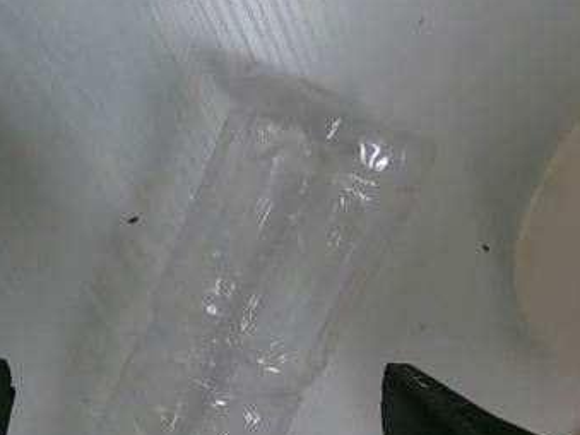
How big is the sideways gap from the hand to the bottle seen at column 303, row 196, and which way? right: 38mm
